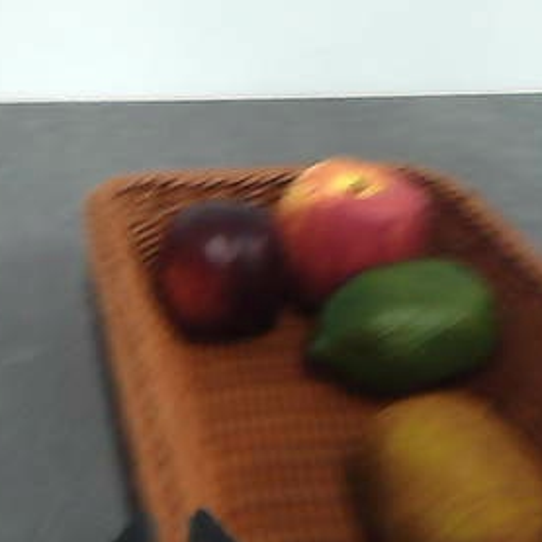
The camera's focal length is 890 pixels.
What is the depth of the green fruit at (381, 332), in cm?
36.6
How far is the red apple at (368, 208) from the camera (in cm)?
41.5
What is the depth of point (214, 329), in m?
0.40
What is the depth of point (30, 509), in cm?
33.2
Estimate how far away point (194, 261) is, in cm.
38.9
